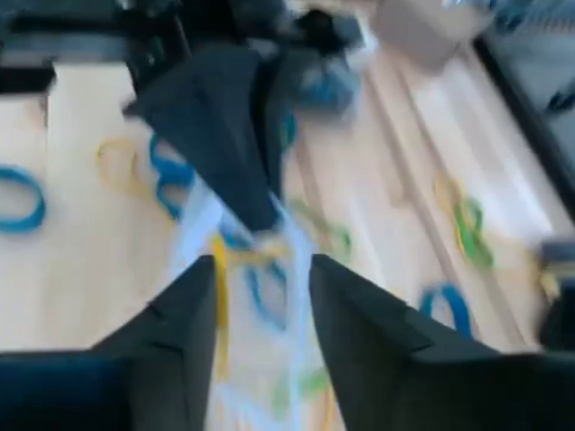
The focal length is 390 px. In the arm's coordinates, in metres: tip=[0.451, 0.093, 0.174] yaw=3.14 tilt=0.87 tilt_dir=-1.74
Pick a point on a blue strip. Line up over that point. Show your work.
Blue strip: pixel (32, 219)
Spot straight below the gripper: (195, 365)
Gap right in the image ~ -0.125 m
Gap up in the image ~ 0.096 m
Image right, in the arm's axes = (cos(yaw), sin(yaw)) = (cos(3.14), sin(3.14)) = (-1.000, 0.002)
Image up, in the arm's axes = (-sin(yaw), cos(yaw)) = (-0.002, -1.000)
Move = gap right * image right + gap up * image up = -0.125 * (-1.000, 0.002) + 0.096 * (-0.002, -1.000) = (0.125, -0.096) m
Target = tip + move = (0.451, 0.093) + (0.125, -0.096) = (0.576, -0.003) m
Length of the move = sqrt(0.125**2 + (-0.096)**2) = 0.158 m
Lined up before moving (within 0.02 m)? 0.158 >= 0.02, so no
